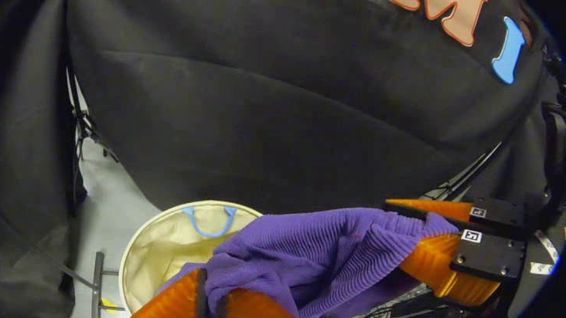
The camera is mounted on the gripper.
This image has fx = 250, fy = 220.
Straight-line distance, the purple ribbed garment located at (314,253) to the surface at (98,25): 63.0 cm.
Straight-line distance, the floor located at (110,211) to the surface at (354,4): 103.0 cm.
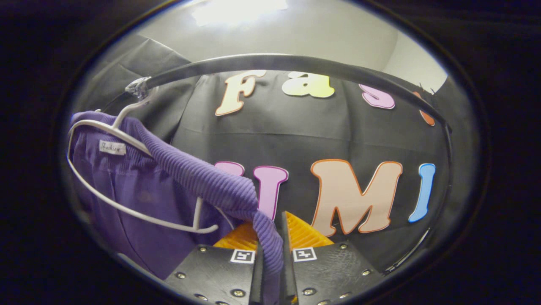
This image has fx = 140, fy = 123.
Straight-line distance, the surface at (337,79) to the surface at (218,130): 58.6 cm.
Straight-line distance, the surface at (347,224) to the surface at (323,117): 39.1 cm.
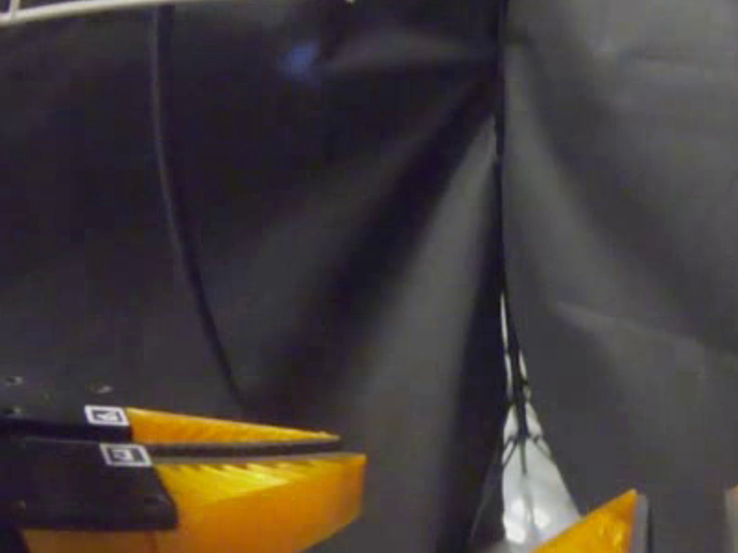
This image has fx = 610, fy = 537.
Straight-line distance, the surface at (233,327) to the surface at (587,235): 37.9 cm.
Straight-line distance, the surface at (554,334) to the surface at (489,170): 22.5 cm.
